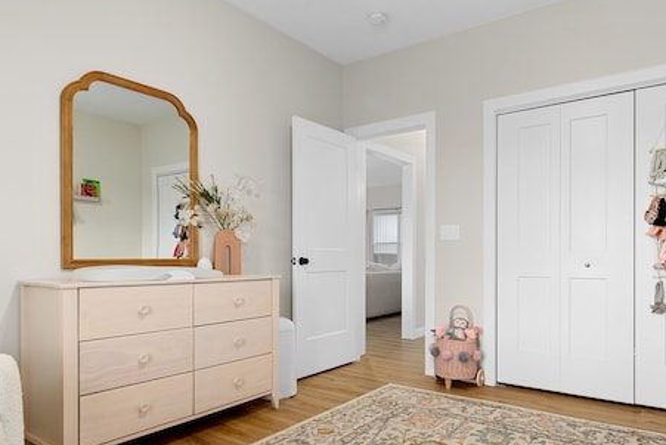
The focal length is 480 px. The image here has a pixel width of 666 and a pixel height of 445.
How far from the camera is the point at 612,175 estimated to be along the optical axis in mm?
2838

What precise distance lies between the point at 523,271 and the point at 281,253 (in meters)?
1.75

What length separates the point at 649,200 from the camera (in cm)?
270

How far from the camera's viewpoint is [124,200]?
2.69 metres

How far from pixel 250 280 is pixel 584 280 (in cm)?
209

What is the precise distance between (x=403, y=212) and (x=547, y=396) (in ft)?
8.94

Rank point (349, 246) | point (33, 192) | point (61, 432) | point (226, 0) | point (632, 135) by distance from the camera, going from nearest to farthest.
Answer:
point (61, 432)
point (33, 192)
point (632, 135)
point (226, 0)
point (349, 246)

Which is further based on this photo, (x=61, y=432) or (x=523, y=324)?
(x=523, y=324)

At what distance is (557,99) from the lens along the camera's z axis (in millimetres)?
3049

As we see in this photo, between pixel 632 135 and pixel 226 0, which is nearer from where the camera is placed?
pixel 632 135

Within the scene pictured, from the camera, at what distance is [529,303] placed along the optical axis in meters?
3.15

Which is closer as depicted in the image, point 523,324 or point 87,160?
point 87,160

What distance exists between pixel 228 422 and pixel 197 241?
42.4 inches

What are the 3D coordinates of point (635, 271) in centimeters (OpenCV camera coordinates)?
(185, 30, 275)

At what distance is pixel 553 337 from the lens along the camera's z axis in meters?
3.05

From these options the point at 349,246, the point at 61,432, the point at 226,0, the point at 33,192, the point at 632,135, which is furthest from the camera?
the point at 349,246

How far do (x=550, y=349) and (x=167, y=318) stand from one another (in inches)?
93.8

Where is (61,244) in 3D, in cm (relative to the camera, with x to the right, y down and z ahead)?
(-130, 11, 241)

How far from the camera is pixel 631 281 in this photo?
2.76 metres

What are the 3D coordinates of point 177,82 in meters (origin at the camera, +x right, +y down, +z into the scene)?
(-0.92, -0.84, 2.98)

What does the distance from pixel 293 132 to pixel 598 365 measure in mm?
2600

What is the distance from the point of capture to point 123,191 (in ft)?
8.81

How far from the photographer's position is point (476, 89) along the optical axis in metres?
3.40
